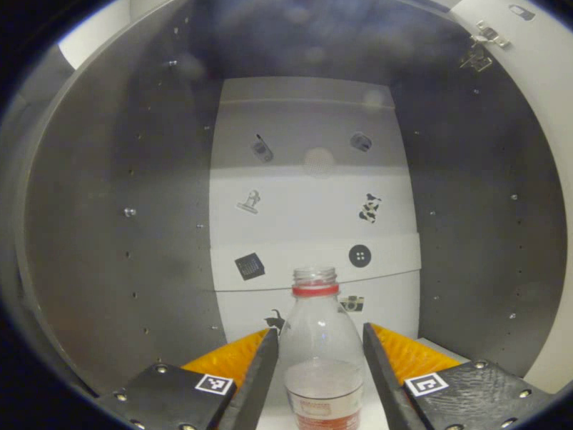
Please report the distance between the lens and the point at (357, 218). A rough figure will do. Roughly 14 in.
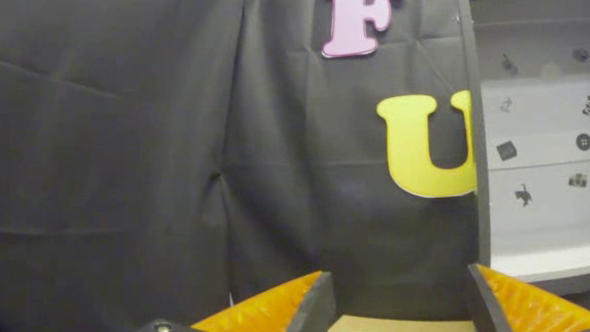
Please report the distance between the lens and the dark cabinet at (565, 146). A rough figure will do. Roughly 21 in.
